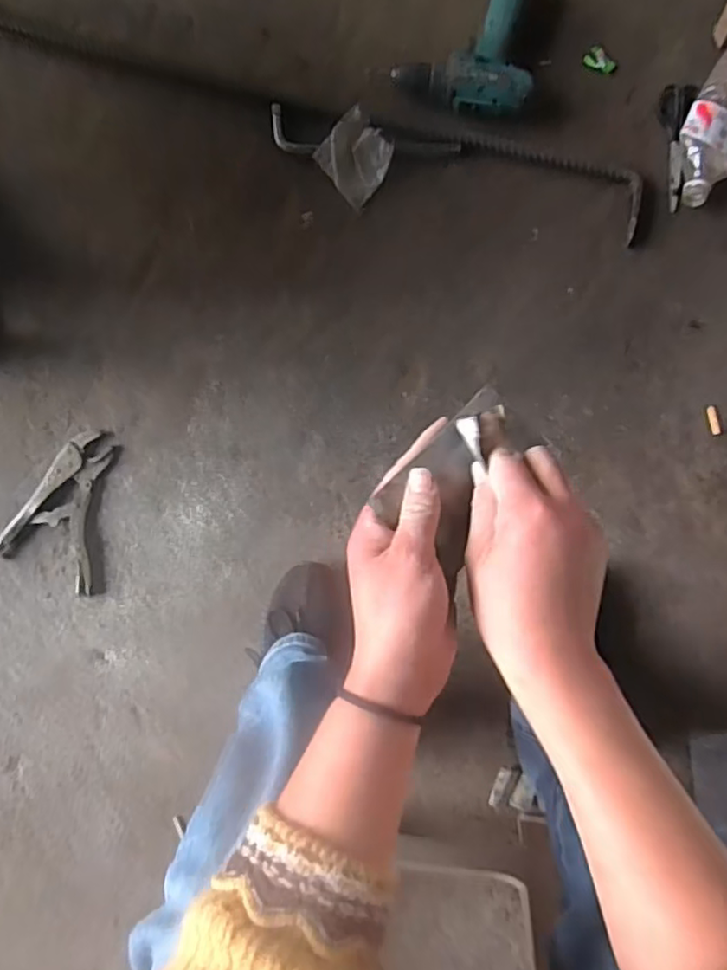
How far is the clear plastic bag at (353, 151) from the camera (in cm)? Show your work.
Opposite edges: (330, 130), (381, 185)
Real span ≈ 9.5 cm
Span in pixels = √((381 − 330)² + (185 − 130)²) = 75 px
Focal length ≈ 630 px
Depth = focal length × real span / span in pixels = 630 × 9.5 / 75 = 79.8 cm
